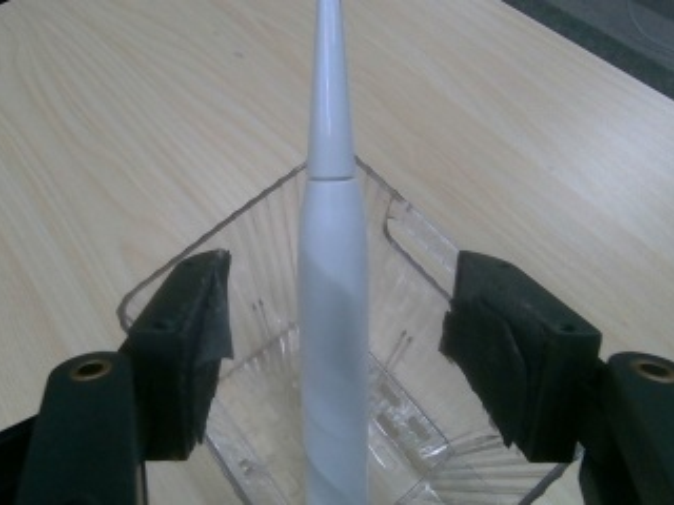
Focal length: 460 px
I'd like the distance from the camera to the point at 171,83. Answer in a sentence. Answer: Seen from the camera, the point at 171,83 lies at a depth of 32.9 centimetres.
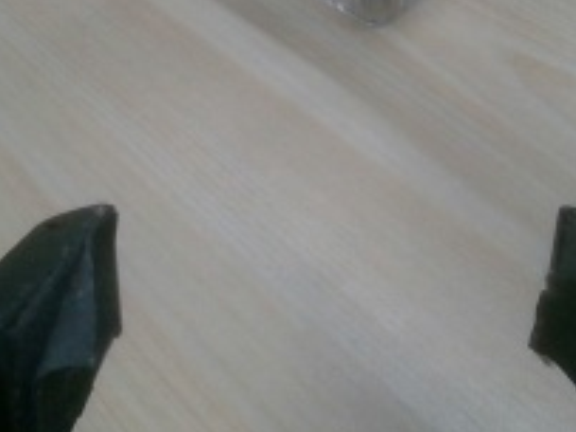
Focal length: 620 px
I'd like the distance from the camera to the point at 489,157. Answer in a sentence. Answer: Seen from the camera, the point at 489,157 lies at a depth of 19.2 centimetres.
